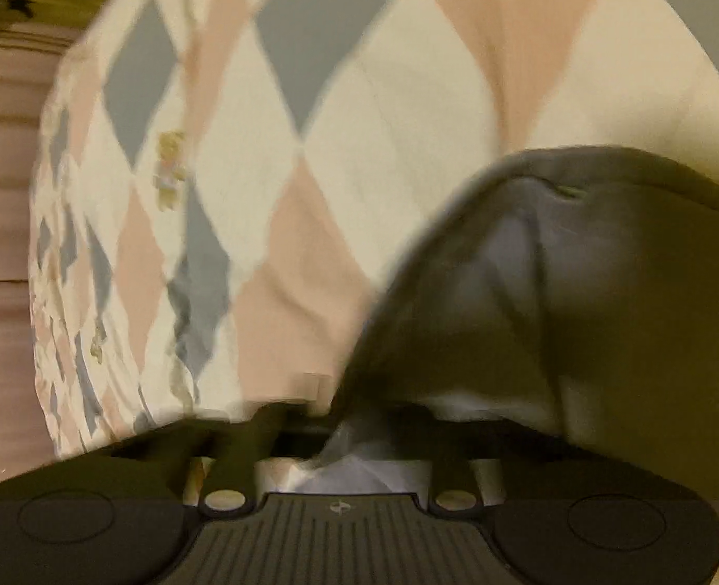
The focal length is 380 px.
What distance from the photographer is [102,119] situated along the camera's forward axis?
369 mm

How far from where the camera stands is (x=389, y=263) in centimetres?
20.9

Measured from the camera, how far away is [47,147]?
72.2cm

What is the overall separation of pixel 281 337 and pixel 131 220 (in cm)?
27.2

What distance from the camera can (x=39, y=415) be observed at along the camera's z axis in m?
1.334

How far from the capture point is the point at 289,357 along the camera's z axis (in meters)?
0.250

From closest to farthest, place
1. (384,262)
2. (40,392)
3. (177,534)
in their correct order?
(177,534), (384,262), (40,392)

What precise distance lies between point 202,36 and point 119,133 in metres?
0.156

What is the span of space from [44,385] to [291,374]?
1.122 m

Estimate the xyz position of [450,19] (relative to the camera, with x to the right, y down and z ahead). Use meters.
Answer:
(0.052, -0.152, 0.175)

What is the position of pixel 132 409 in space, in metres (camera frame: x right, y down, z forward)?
(-0.307, 0.159, 0.449)

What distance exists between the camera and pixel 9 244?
3.777ft

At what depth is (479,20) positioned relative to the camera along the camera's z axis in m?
0.168

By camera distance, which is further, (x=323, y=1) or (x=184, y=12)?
(x=184, y=12)

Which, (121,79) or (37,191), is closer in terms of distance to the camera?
(121,79)

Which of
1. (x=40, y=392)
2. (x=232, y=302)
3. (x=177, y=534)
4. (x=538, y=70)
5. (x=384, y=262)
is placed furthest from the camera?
(x=40, y=392)

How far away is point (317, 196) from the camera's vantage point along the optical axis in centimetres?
23.1

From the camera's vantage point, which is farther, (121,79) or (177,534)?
(121,79)

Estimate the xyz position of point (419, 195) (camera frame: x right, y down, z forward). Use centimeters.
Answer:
(3.1, -5.0, 19.5)

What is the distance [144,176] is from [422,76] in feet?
1.046

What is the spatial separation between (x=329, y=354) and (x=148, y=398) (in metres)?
0.300

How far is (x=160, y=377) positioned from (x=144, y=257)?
13.3cm

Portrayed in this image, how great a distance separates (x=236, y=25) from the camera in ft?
0.868
